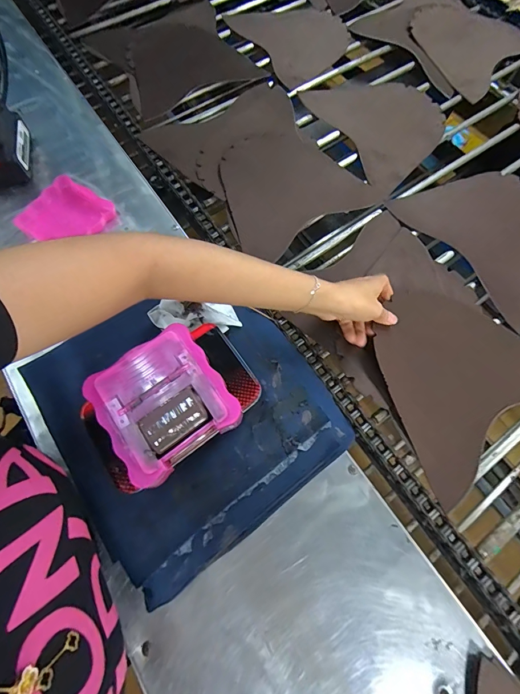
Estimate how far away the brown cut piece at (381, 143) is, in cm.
64.5
